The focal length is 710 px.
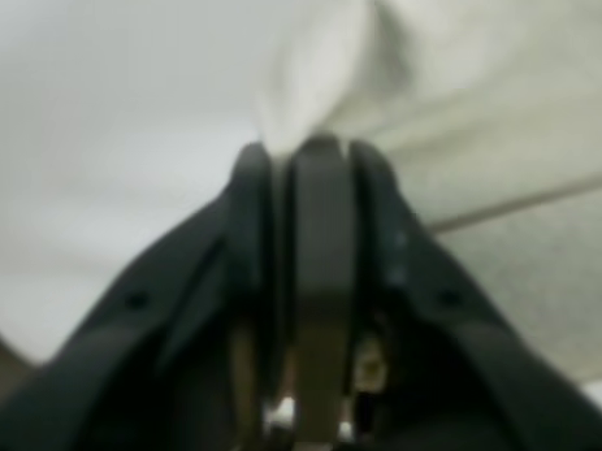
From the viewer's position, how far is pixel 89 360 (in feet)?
0.244

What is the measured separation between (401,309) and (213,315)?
0.023 metres

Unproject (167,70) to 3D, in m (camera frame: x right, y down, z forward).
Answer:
(-0.050, -0.058, 0.264)

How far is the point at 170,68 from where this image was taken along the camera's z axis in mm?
263

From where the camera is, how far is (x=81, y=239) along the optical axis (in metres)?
0.315

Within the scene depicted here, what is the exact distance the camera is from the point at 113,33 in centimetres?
27.0

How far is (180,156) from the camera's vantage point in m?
0.275

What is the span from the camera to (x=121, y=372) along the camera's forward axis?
73mm

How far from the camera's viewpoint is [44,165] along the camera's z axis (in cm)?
30.8

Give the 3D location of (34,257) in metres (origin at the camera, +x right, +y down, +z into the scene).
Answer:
(-0.125, 0.015, 0.332)

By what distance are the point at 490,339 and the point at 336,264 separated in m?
0.024

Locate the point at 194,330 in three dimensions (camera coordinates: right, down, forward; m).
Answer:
(-0.013, 0.012, 0.083)

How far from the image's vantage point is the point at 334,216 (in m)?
0.097

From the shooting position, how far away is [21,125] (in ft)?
1.003
